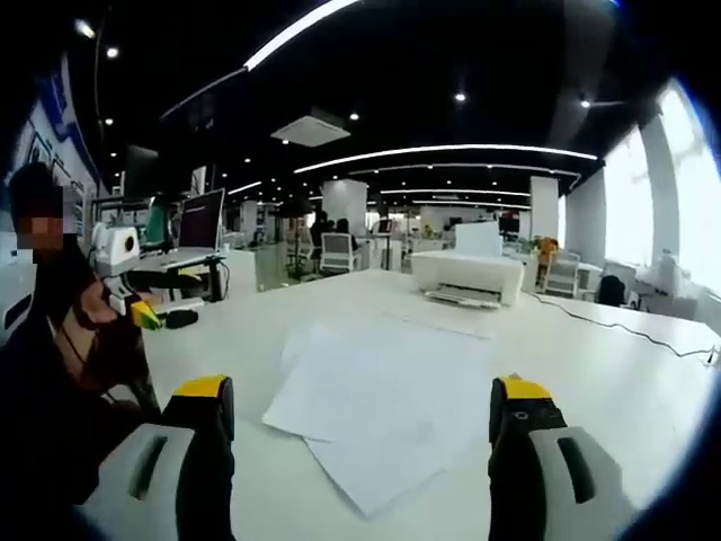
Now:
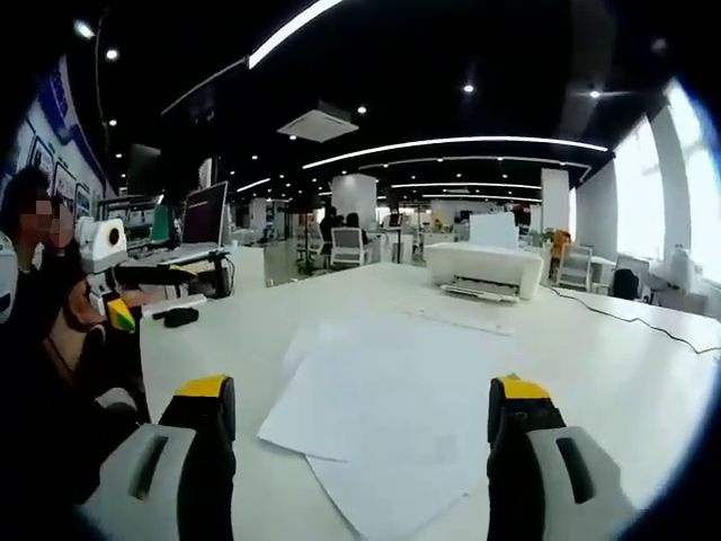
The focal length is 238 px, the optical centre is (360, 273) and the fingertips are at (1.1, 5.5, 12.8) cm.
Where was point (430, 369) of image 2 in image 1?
[414, 368]
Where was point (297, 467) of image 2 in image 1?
[297, 448]
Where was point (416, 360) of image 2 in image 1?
[400, 360]
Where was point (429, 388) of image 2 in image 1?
[413, 384]
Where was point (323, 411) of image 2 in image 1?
[318, 402]
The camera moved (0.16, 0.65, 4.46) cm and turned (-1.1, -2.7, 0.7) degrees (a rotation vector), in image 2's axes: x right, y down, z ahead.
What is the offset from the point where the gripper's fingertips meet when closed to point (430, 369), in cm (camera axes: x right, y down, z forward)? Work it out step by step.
Match in image 1: (414, 368)
Lens distortion: small
Without the rotation = (414, 368) rotated by (1.1, 2.7, -0.7) degrees = (427, 363)
Shift in y = 363 - 369 = -6 px, too small to triangulate
Estimated depth ≈ 34.0 cm
Right of the camera ≈ 10.9 cm
Down from the camera ≈ 14.9 cm
Offset = (right, down, depth) - fingertips = (10.9, 14.9, 34.0) - (1.1, 5.5, 12.8) = (9.8, 9.4, 21.2) cm
Would closing now pinch that exact spot? no
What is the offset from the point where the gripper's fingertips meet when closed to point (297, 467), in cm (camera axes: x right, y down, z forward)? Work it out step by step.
Match in image 1: (297, 448)
Lens distortion: too large to triangulate
Estimated depth ≈ 16.7 cm
Right of the camera ≈ -6.1 cm
Down from the camera ≈ 18.7 cm
Offset = (right, down, depth) - fingertips = (-6.1, 18.7, 16.7) - (1.1, 5.5, 12.8) = (-7.2, 13.2, 3.9) cm
Would closing now pinch that exact spot? no
